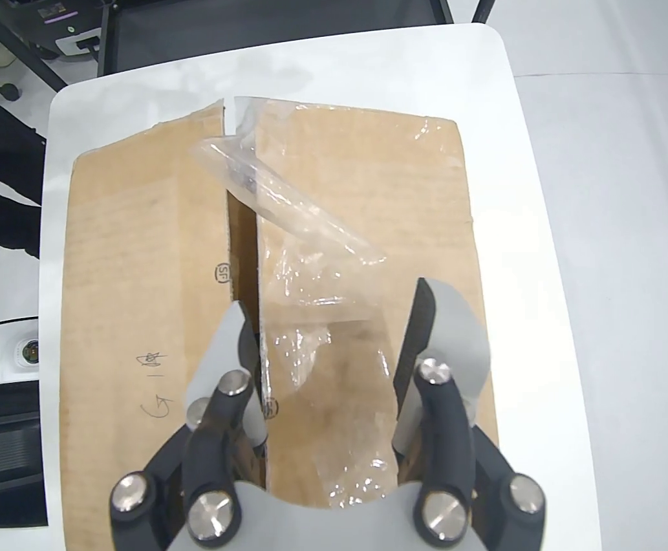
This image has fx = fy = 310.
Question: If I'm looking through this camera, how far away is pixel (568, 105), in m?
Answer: About 1.054 m from the camera.

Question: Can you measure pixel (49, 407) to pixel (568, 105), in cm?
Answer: Just about 153.3 cm.

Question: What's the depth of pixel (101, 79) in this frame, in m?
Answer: Depth: 0.397 m.

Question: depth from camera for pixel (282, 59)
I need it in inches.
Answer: About 15.5 in.

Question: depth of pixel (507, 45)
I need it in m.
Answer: Maybe 1.099 m.

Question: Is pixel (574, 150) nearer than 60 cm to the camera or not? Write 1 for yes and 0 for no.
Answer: 0

